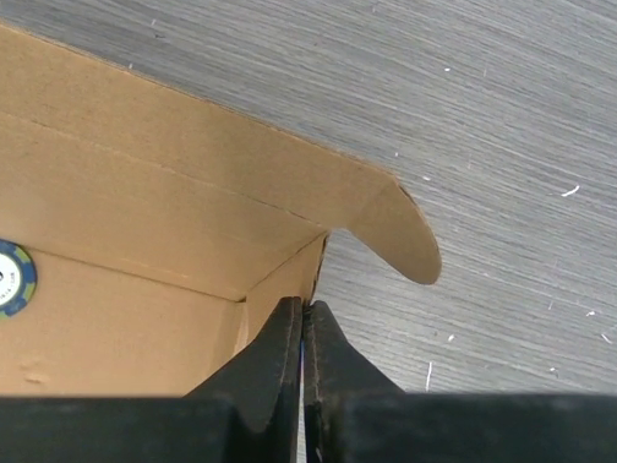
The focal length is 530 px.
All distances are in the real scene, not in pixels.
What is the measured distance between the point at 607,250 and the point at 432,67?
14.9 cm

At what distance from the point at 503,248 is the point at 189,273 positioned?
17.8 centimetres

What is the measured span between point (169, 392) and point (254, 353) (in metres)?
0.186

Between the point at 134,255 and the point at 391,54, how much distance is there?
18.0cm

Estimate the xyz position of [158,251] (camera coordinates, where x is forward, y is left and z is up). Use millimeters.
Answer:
(217, 61, -8)

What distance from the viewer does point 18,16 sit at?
0.919ft

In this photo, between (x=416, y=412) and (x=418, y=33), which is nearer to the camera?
(x=416, y=412)

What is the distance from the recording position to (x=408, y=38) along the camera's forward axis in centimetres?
30.3

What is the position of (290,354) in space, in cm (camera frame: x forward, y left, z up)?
(10.1, 0.3, -2.4)

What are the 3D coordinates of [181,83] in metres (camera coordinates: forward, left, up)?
(0.288, 0.068, 0.079)

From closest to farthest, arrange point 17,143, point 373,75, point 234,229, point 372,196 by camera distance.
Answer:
point 372,196, point 17,143, point 234,229, point 373,75

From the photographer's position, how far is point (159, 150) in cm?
13.0

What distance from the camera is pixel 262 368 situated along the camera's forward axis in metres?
0.093

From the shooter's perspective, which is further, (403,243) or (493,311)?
(493,311)

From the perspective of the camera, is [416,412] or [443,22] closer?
[416,412]

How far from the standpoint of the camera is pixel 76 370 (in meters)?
0.259

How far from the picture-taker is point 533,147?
0.309 m

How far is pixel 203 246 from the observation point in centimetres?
19.8

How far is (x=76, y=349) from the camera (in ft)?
0.853

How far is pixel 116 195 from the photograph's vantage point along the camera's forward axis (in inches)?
6.54

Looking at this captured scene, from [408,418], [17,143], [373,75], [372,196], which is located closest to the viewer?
[408,418]

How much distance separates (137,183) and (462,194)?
204 mm

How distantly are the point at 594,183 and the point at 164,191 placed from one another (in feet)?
0.866
